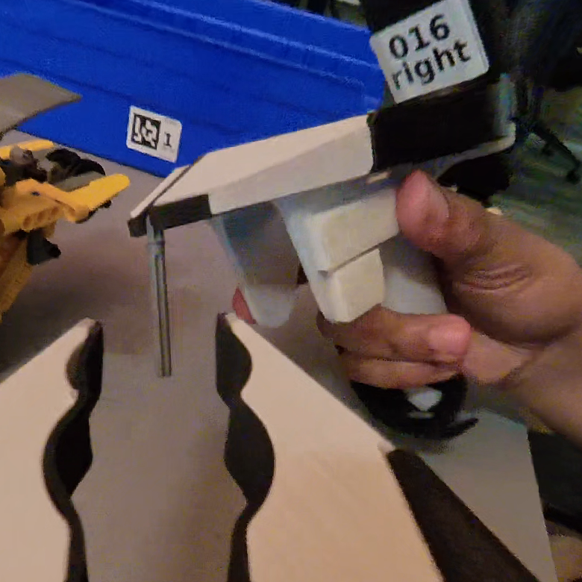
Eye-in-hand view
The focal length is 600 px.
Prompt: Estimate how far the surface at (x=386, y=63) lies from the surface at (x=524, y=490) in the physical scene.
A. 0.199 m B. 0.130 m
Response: A

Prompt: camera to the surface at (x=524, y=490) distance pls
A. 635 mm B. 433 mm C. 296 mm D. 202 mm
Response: C

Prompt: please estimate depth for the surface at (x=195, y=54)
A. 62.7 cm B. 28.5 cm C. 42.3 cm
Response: C

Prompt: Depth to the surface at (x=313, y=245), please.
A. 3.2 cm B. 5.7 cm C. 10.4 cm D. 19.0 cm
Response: D

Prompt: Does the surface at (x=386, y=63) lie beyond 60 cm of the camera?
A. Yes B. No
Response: B

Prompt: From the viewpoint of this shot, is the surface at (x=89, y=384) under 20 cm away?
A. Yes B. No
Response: A

